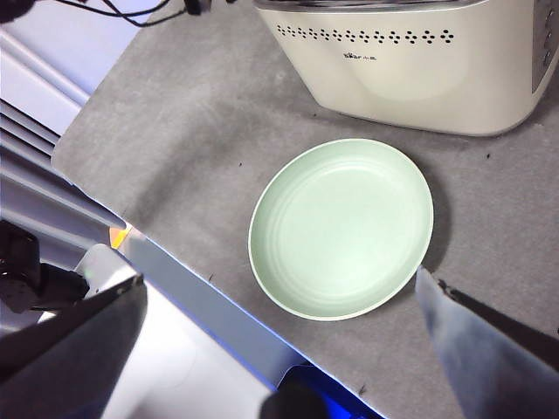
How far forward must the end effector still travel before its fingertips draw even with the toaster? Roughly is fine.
Roughly 210 millimetres.
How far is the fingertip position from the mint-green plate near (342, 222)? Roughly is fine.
Roughly 288 millimetres.
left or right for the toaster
Right.
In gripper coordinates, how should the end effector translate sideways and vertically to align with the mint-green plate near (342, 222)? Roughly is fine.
Right by 60 millimetres, down by 91 millimetres.
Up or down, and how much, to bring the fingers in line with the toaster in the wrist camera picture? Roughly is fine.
Up by 65 millimetres.
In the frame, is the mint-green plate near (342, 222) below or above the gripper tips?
Above.
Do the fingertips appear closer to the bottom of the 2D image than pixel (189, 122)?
Yes.
